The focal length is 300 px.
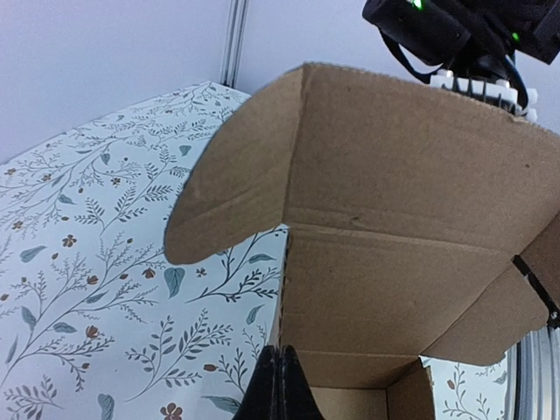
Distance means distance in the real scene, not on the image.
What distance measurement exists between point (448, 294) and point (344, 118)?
9.2 cm

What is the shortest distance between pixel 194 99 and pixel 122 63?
6.70 inches

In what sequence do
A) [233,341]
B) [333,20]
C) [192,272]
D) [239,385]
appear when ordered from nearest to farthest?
[239,385], [233,341], [192,272], [333,20]

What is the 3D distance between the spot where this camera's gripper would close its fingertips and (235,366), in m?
0.140

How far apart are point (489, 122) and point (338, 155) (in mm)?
42

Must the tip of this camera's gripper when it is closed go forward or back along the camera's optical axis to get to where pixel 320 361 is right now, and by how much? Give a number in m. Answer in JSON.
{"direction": "forward", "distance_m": 0.072}

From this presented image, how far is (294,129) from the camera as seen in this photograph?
7.0 centimetres

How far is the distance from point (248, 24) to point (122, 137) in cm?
43.4

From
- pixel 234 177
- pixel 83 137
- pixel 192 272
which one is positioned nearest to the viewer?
pixel 234 177

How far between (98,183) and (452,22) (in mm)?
395

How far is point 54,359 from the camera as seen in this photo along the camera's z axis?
0.555 ft

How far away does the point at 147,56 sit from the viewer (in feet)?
1.580

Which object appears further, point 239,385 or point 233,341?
point 233,341

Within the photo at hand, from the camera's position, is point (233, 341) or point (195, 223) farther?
point (233, 341)

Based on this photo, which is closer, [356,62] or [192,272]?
[192,272]

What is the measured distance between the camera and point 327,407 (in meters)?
0.188

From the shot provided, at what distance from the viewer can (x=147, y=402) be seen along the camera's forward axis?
0.555 ft

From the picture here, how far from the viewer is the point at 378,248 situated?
0.095 m

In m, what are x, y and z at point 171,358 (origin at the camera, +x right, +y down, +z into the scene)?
(-0.082, 0.119, 0.201)

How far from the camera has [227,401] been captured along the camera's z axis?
185 millimetres

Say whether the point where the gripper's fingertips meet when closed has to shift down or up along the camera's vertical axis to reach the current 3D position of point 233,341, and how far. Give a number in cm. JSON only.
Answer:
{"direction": "down", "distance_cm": 5.8}

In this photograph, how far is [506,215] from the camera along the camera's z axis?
8.0 centimetres

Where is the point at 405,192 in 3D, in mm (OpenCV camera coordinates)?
(36, -3, 79)

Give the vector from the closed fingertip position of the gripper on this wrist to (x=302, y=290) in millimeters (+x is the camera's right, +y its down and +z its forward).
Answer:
(10, -19, 24)

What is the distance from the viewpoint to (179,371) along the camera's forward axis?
0.638ft

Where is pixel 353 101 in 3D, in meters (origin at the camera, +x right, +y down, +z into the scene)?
(0.017, -0.024, 0.064)

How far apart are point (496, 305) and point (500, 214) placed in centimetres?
6.0
